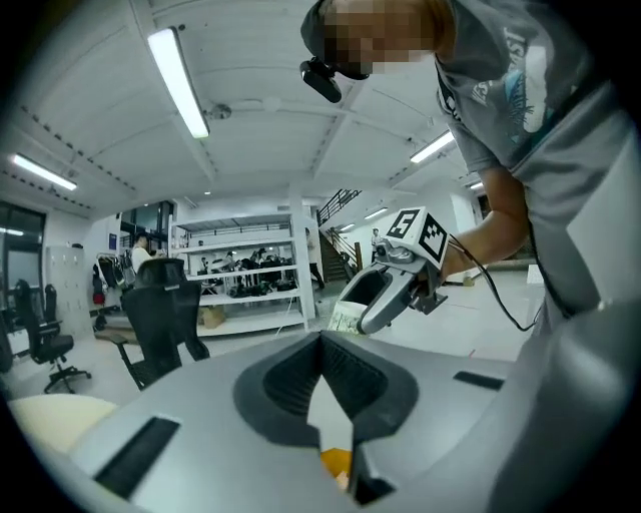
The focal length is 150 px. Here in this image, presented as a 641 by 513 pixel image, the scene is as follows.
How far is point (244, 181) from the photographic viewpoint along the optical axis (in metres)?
2.724

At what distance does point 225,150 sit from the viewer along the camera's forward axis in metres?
1.975

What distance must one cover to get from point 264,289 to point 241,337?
0.792 metres

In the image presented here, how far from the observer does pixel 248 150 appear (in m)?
2.161

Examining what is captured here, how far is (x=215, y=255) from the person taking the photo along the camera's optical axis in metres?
2.207

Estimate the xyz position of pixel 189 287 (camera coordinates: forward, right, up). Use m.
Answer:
(0.822, -0.889, -0.210)

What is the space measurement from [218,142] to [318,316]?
3.183 metres

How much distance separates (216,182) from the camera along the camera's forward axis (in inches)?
97.89

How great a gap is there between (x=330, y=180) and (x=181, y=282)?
3.059 m

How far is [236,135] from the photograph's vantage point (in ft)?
5.696

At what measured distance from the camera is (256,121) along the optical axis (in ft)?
5.242

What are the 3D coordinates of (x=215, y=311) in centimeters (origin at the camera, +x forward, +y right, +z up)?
(207.7, -170.4, -89.3)

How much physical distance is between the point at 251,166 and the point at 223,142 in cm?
85.2

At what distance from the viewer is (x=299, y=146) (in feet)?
7.753

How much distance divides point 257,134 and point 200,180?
4.925 ft

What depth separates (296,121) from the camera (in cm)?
177.2

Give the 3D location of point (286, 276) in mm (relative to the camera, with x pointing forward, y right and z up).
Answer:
(2597, -598, -350)
